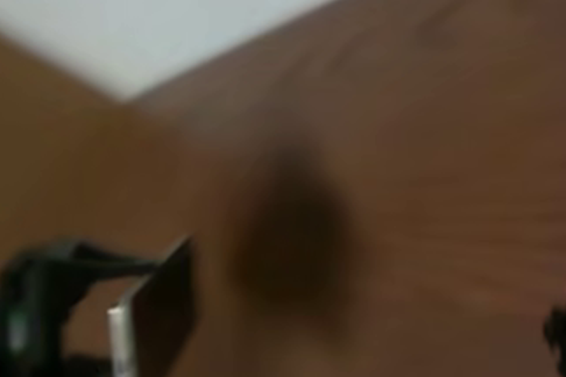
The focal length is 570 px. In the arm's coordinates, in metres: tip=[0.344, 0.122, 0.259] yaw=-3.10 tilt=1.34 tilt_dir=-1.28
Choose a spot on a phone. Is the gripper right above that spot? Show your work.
Phone: at (153, 311)
Where the gripper would land: below the picture
Error right in the picture ≈ -0.219 m
Error up in the picture ≈ 0.128 m
Picture right, in the arm's axes = (cos(yaw), sin(yaw)) = (cos(-3.10), sin(-3.10)) = (-0.999, -0.042)
Picture up, in the arm's axes = (-sin(yaw), cos(yaw)) = (0.042, -0.999)
Move = error right · picture right + error up · picture up = -0.219 · (-0.999, -0.042) + 0.128 · (0.042, -0.999) = (0.224, -0.119) m
Target = tip + move = (0.344, 0.122) + (0.224, -0.119) = (0.568, 0.003) m
Length of the move = √(0.224² + (-0.119)²) = 0.254 m
Lined up (within 0.02 m)? 0.254 ≥ 0.02, so no
